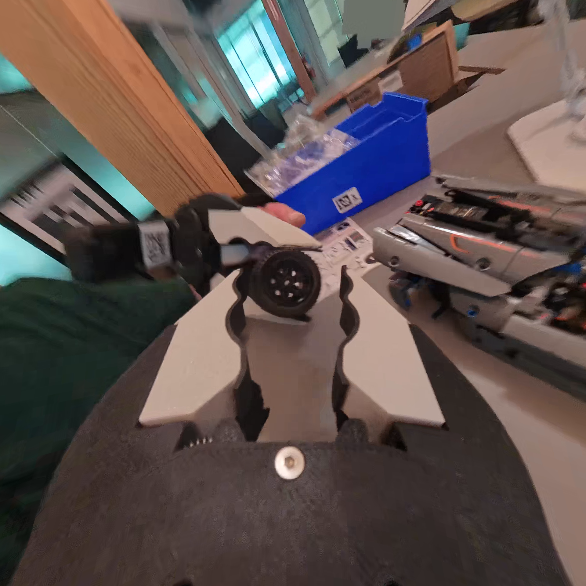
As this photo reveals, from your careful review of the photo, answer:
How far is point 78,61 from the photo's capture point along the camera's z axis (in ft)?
1.536

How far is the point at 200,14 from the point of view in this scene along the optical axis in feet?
14.568

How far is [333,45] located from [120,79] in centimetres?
582.2

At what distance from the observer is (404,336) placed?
86 mm

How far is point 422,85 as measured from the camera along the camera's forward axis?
27.49 inches

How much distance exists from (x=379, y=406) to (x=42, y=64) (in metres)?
0.808

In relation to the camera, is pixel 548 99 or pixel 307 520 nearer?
pixel 307 520

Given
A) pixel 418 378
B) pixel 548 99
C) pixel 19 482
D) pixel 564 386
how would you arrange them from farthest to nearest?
pixel 548 99 → pixel 19 482 → pixel 564 386 → pixel 418 378

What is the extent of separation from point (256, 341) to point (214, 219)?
19.5 cm

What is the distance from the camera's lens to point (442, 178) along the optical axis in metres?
0.223

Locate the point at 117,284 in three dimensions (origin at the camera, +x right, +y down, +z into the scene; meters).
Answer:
(-0.282, -0.013, 0.395)

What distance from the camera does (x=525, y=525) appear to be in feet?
0.147

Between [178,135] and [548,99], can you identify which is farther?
[178,135]

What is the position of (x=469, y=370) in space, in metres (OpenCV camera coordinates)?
(0.135, 0.059, 0.187)

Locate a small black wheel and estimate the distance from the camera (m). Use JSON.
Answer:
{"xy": [285, 282], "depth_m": 0.151}

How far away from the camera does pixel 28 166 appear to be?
4.944 feet

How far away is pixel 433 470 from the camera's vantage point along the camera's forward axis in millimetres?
49

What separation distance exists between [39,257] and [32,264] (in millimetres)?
77
